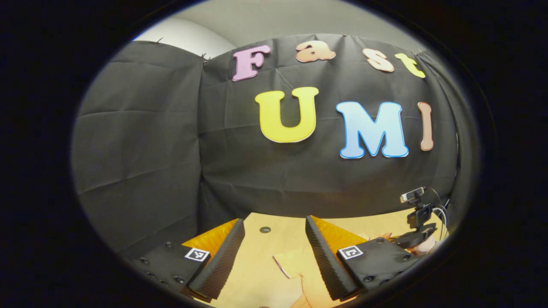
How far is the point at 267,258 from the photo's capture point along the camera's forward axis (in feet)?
1.329

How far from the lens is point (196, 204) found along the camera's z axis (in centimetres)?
84.5

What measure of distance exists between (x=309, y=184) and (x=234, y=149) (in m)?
0.508

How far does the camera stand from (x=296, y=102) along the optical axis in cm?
73.1

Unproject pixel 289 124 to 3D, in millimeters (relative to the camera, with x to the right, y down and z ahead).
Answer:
(89, -207, 749)

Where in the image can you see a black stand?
(415, 205)

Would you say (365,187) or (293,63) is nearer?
(365,187)

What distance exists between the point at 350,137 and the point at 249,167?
0.595 meters

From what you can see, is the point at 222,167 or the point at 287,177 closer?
the point at 287,177

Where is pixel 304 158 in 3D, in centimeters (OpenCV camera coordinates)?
(15.9, 1.2, 70.6)

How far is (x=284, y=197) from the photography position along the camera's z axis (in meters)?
0.747

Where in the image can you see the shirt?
(289, 263)

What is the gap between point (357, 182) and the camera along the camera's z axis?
612 mm

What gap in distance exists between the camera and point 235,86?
840mm

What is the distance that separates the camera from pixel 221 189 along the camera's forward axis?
2.880ft

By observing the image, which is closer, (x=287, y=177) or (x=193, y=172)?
(x=287, y=177)

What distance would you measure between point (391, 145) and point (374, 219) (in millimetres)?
476

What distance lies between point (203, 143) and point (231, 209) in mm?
581

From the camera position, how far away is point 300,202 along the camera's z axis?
2.361 feet
